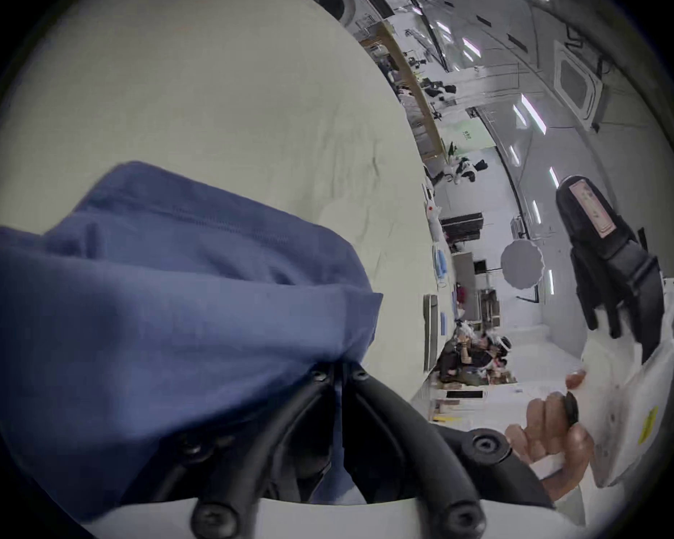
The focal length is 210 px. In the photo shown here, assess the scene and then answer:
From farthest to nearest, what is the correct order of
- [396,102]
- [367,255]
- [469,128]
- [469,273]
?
[469,128], [469,273], [396,102], [367,255]

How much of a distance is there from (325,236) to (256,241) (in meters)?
0.05

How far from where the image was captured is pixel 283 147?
4.90 inches

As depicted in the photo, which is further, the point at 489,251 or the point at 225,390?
the point at 489,251

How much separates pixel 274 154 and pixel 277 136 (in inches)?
0.69

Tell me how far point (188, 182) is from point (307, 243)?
2.87 inches

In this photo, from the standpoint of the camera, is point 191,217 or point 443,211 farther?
point 443,211

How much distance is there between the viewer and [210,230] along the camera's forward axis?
0.08 m

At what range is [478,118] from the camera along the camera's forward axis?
3435 millimetres

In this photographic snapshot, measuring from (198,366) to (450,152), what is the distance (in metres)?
4.32

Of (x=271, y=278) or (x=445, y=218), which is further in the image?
(x=445, y=218)

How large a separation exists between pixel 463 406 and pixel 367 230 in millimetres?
4766

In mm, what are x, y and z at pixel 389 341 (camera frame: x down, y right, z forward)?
(89, 66, 242)

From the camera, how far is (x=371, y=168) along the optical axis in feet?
0.83

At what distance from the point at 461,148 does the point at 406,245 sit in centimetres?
510.9

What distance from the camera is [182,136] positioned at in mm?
67

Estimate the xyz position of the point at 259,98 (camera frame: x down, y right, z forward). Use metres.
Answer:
(-0.121, -0.055, 0.106)

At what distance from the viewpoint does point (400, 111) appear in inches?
27.42

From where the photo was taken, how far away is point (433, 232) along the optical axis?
0.57 meters

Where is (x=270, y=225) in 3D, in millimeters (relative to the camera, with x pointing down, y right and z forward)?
(-23, -34, 102)

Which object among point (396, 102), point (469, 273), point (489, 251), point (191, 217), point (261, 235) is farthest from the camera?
point (489, 251)

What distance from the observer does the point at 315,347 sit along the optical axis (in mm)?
105

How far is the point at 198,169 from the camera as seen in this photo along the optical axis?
0.08 meters
